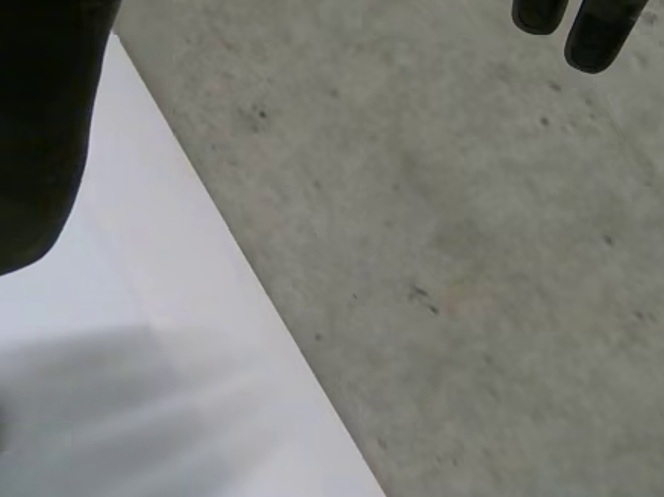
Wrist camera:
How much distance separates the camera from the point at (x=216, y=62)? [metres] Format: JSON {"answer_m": 0.529}
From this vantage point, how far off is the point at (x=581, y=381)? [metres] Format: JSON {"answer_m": 0.436}
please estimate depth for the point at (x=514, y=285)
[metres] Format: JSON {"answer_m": 0.451}
